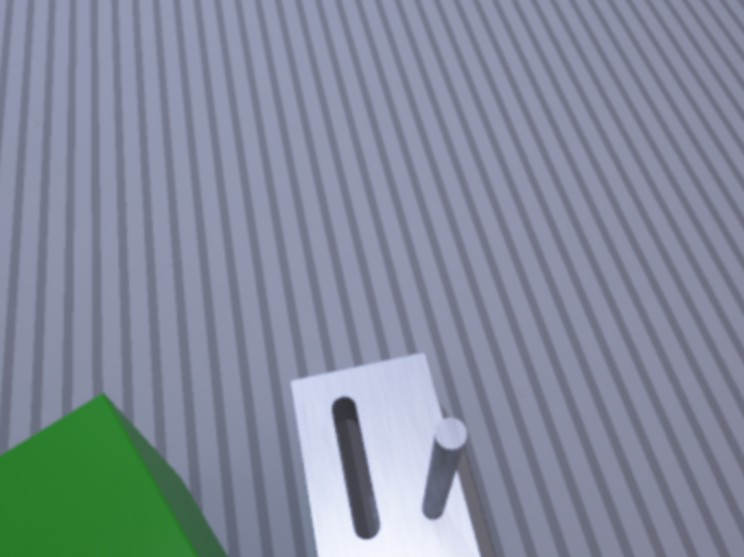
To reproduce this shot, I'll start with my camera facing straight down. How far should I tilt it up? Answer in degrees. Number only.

30

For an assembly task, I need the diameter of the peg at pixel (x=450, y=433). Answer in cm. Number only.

0.7

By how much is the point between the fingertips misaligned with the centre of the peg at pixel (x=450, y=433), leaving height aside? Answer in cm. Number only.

3.4

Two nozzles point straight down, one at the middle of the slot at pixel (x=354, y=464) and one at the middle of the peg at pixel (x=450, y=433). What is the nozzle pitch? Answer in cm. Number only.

2.6

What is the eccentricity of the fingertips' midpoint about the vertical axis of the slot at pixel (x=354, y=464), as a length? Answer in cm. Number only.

4.9

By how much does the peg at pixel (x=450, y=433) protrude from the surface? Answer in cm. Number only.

6.8

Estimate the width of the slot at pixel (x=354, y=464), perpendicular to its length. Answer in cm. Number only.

0.8

